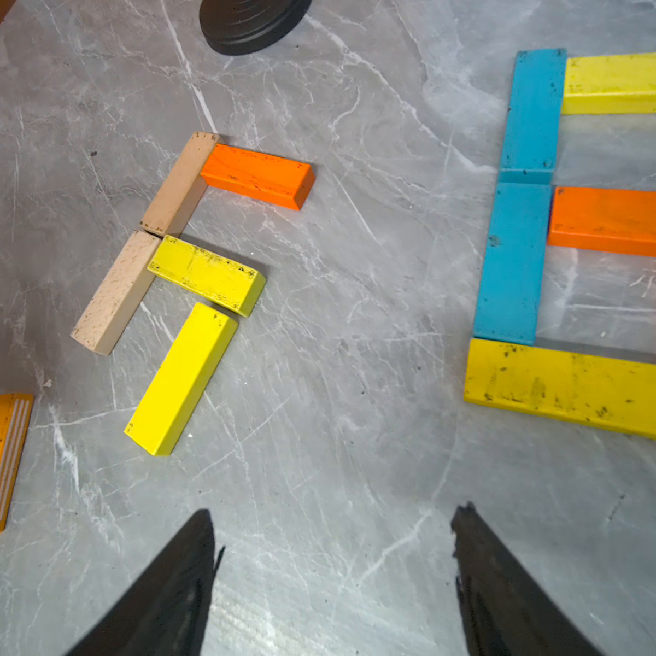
the longer-looking yellow block @ (x=162, y=413) width estimate:
3.3 cm
